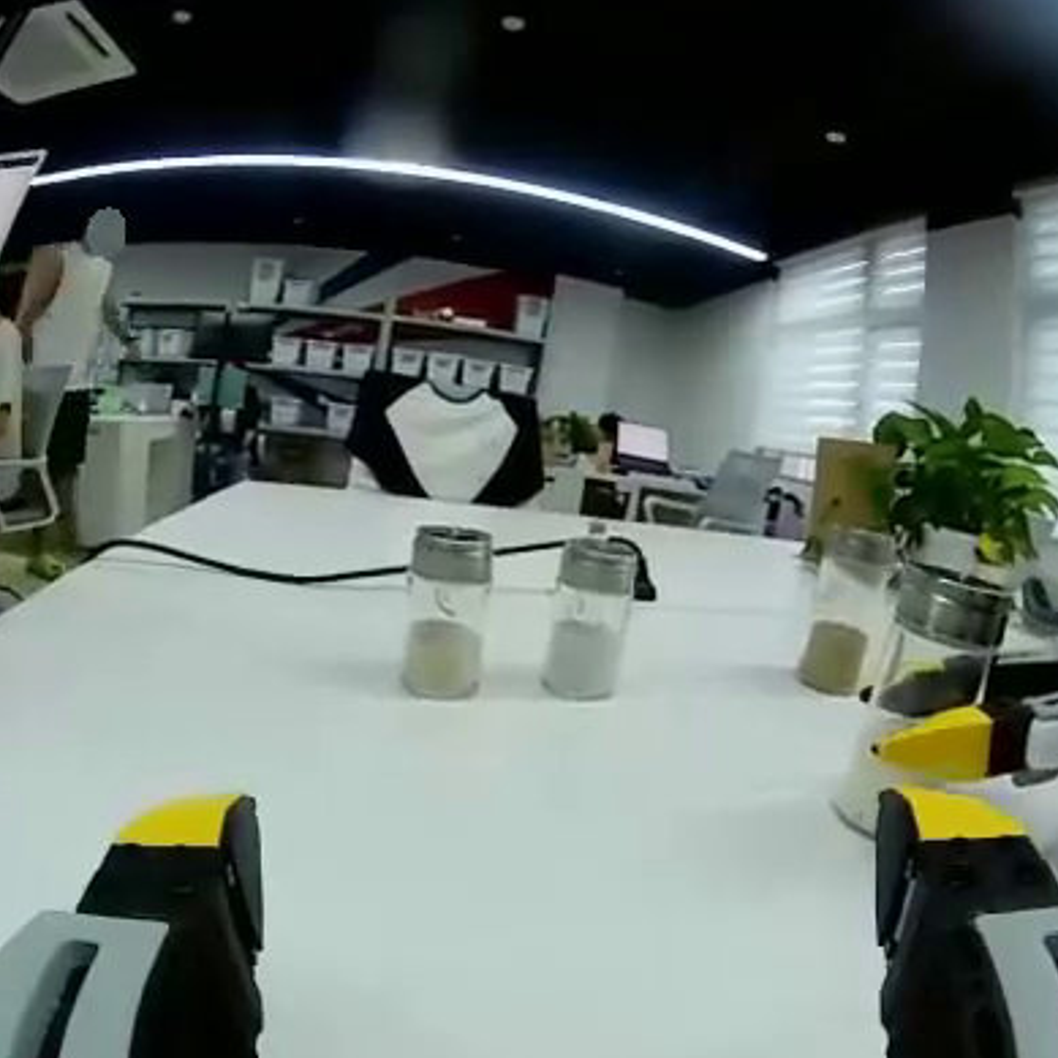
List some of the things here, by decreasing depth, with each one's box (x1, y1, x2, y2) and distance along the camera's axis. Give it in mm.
- computer monitor: [615, 422, 669, 473], 3339 mm
- green potted plant: [541, 411, 601, 465], 3214 mm
- white window blind: [756, 223, 927, 479], 3152 mm
- office chair: [642, 451, 783, 536], 2566 mm
- black and white shirt: [348, 373, 544, 506], 1226 mm
- brown cardboard box: [805, 438, 895, 560], 959 mm

